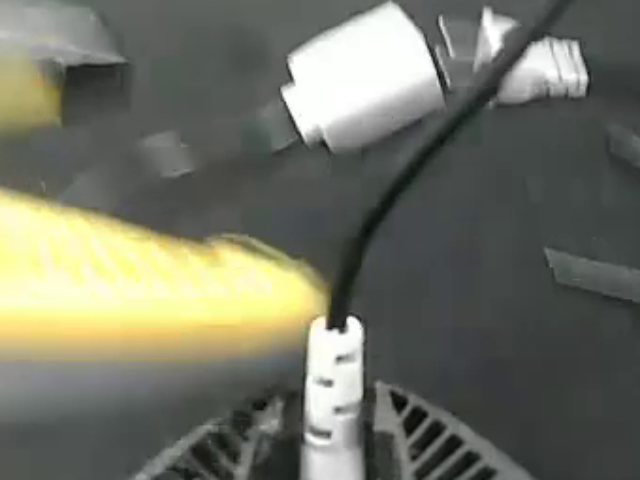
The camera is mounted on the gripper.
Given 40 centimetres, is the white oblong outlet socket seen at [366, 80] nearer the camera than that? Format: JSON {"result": true}
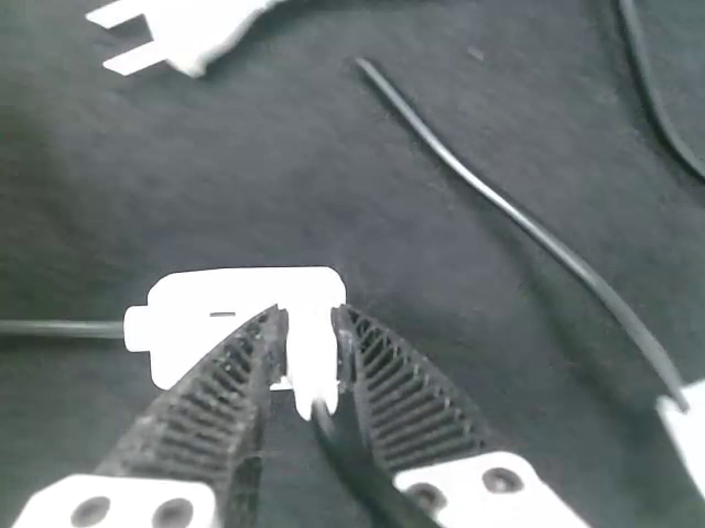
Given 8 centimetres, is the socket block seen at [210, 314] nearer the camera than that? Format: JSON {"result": false}
